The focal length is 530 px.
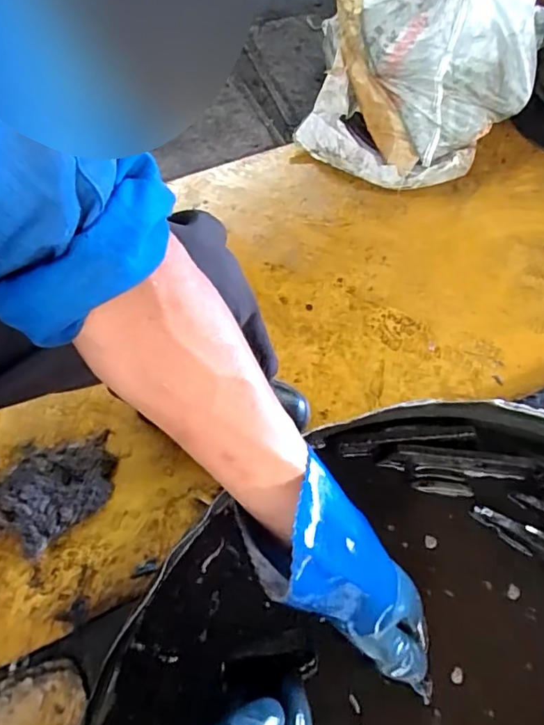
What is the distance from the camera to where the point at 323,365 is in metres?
0.944

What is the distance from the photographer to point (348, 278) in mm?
1016

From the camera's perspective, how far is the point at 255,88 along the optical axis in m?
1.184

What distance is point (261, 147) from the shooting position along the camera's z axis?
111.1 cm

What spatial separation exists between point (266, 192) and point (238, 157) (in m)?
0.100

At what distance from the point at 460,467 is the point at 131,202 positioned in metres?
0.387

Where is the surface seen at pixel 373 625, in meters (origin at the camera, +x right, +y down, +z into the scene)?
(0.071, 0.181, 0.392)

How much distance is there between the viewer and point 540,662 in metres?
0.466

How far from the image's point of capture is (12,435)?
86.7cm

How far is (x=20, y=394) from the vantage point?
45.8cm

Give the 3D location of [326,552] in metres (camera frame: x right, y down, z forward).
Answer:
(0.035, 0.119, 0.354)

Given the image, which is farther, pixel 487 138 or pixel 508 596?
pixel 487 138

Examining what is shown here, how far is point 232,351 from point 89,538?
592 mm

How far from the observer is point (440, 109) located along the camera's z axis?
3.361 ft

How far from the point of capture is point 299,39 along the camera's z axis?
1.239 metres

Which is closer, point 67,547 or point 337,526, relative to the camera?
point 337,526

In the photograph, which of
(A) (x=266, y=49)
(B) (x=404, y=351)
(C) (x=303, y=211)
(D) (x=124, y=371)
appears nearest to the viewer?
(D) (x=124, y=371)

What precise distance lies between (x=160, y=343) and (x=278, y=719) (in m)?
0.260

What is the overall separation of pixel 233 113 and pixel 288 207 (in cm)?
27.3

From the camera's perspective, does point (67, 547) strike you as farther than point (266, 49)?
No

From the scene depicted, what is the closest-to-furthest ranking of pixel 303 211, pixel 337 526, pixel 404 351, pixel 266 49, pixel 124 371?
pixel 124 371
pixel 337 526
pixel 404 351
pixel 303 211
pixel 266 49

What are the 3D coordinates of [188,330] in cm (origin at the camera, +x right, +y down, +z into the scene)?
(-5.2, -2.1, 33.0)

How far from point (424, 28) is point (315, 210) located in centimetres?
40.8
